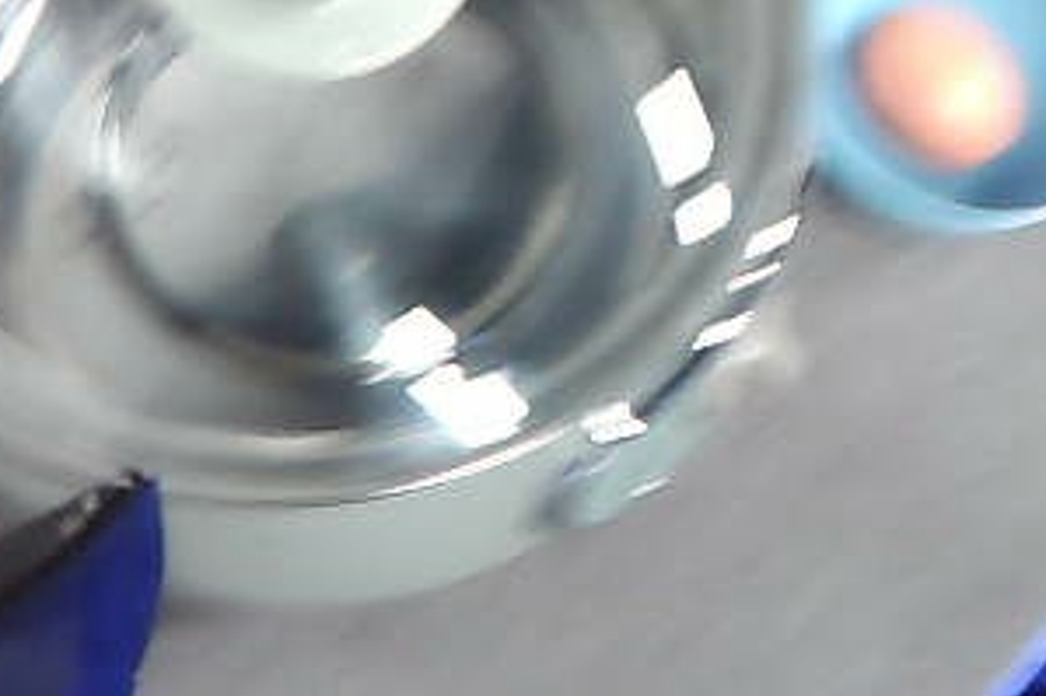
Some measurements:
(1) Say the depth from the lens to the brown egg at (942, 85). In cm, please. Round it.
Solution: 52 centimetres
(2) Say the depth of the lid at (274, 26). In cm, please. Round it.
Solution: 34 centimetres
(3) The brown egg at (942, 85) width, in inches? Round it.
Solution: 2 inches
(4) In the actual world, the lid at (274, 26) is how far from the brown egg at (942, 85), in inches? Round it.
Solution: 10 inches
